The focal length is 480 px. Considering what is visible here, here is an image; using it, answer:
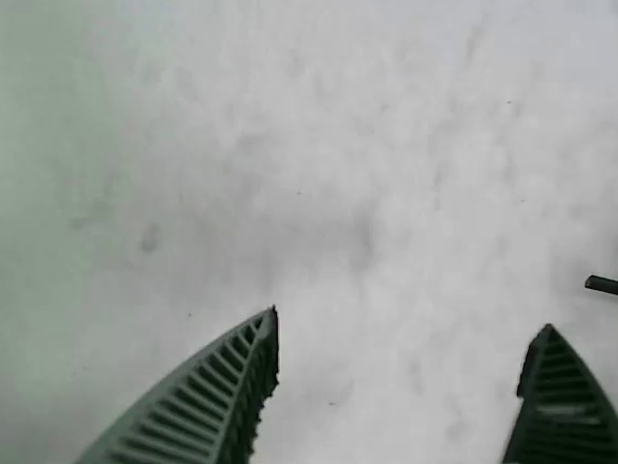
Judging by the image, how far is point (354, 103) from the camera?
0.609 ft

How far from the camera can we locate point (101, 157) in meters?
0.186

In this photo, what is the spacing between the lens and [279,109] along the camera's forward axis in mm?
186

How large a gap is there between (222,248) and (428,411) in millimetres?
96

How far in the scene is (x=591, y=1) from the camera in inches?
7.25

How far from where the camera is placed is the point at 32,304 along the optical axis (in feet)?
0.597

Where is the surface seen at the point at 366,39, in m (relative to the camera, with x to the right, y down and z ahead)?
(0.022, -0.074, 0.187)

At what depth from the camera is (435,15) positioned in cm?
18.7

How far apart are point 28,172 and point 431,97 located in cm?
15.7

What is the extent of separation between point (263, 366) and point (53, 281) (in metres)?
0.114

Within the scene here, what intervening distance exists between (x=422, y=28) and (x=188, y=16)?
0.090 meters

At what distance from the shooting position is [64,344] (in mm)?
180

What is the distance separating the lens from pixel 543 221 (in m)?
0.180

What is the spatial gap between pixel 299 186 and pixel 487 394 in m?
0.102

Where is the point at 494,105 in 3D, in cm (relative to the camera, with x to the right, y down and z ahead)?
(6.9, -4.7, 18.4)

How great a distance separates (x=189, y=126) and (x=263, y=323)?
0.101 m

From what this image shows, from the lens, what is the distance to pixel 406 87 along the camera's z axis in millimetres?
185

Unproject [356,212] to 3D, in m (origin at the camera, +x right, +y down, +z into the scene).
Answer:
(0.018, -0.007, 0.182)
